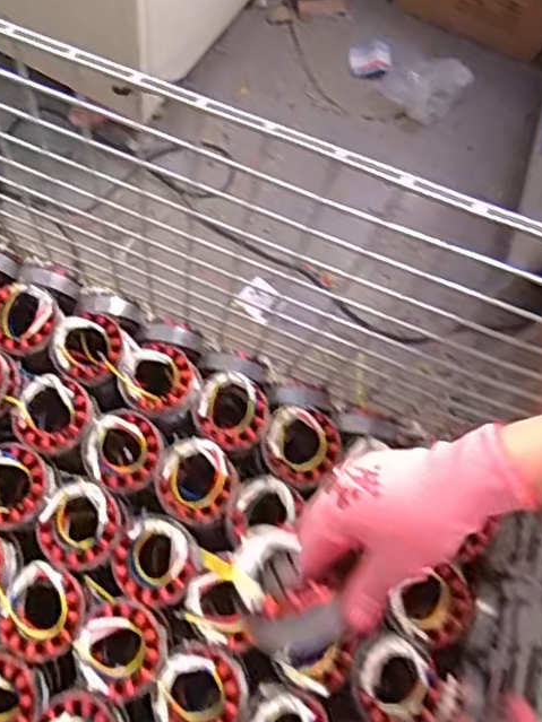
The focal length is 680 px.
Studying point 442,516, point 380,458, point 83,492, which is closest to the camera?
point 442,516

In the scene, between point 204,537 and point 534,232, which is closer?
point 534,232

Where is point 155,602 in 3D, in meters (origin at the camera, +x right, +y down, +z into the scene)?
(-0.124, 0.244, 0.741)

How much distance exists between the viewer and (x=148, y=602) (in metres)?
0.740

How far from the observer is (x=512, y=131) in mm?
1491

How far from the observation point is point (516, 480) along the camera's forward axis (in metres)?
0.388

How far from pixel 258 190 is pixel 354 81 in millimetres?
652

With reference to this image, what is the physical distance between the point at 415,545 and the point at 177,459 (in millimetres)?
404

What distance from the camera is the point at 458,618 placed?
77.6 cm

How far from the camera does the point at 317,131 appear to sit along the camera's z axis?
1419mm

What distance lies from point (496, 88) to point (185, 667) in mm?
1342

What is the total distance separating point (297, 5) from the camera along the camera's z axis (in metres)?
1.489

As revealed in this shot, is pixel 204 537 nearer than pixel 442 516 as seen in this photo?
No

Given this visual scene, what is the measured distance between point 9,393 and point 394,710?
0.522 metres

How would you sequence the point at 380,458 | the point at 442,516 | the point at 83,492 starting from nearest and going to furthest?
the point at 442,516 < the point at 380,458 < the point at 83,492

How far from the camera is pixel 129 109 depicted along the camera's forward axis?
125.4 centimetres

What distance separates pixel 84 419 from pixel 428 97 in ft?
3.490

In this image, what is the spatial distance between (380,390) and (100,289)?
0.369 metres

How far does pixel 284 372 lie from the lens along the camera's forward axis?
88.7 centimetres

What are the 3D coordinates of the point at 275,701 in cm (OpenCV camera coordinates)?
(-0.1, 31.7, 70.9)

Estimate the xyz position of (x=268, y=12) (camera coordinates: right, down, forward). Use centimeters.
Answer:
(-0.6, -81.8, 148.5)

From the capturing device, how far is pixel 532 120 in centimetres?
149.6
